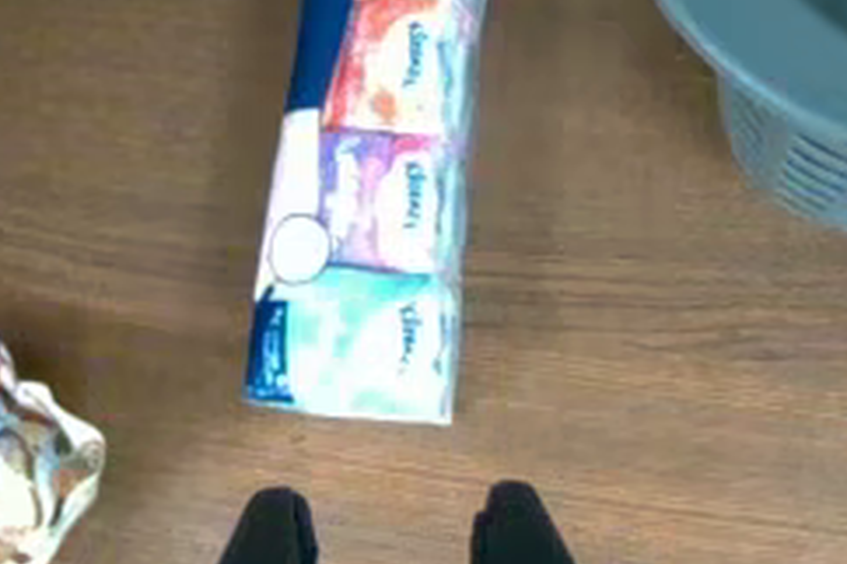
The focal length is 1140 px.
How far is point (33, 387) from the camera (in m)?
0.452
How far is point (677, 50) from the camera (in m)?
0.495
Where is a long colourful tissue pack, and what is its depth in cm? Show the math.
Location: (355, 320)
Edges: (292, 83), (473, 98)
Size in the image = √((473 − 292)² + (98 − 83)²) = 182 px
True size ≈ 7.3 cm
Depth = focal length × true size / size in the image = 1140 × 7.3 / 182 = 45.7 cm
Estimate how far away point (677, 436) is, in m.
0.452
